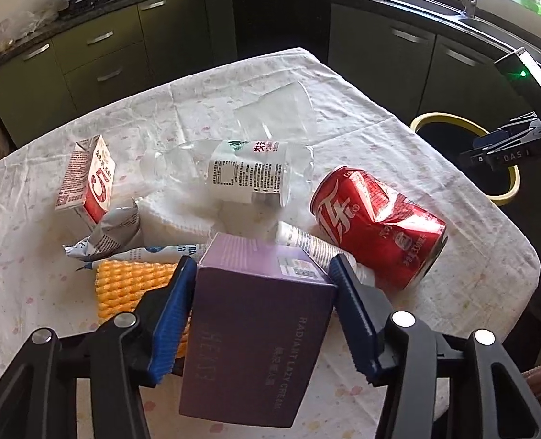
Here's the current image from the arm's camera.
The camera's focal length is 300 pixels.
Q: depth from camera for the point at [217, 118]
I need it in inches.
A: Estimated at 15in.
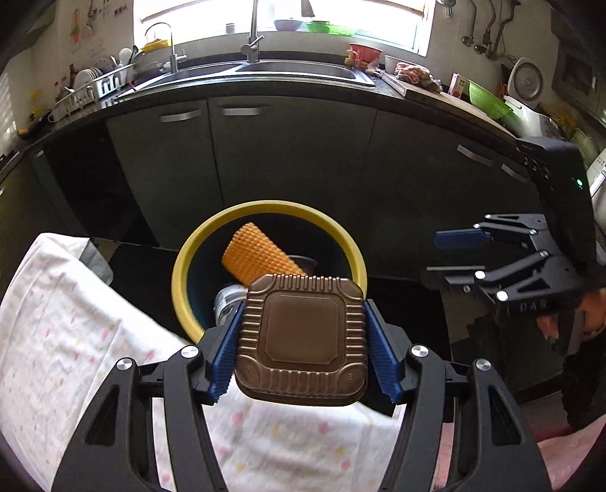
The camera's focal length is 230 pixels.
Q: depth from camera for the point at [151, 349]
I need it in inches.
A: Estimated at 6in.
